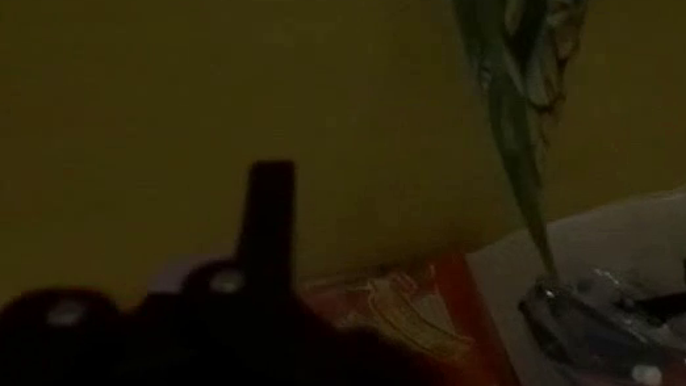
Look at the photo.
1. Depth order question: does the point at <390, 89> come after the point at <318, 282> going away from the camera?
No
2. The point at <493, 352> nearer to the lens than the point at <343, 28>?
No
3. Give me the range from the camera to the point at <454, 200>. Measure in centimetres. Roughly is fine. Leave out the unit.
49
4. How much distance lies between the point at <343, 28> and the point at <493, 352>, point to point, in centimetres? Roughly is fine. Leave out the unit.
19
